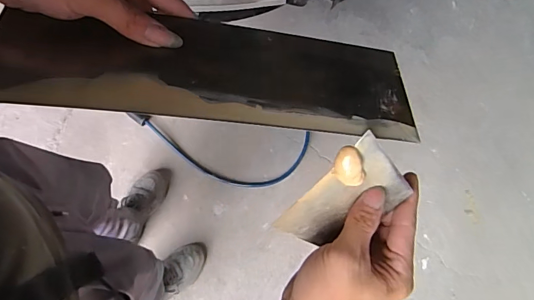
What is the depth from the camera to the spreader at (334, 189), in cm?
33.2
